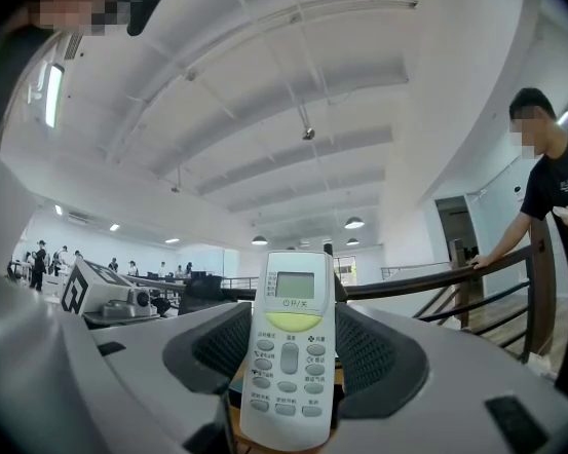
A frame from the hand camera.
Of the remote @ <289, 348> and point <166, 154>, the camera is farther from point <166, 154>.
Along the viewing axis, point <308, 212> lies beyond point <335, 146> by 2.25 meters.
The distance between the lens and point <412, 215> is 2.86 meters.
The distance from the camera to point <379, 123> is 2.46 meters.
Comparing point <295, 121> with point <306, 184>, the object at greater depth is point <306, 184>.
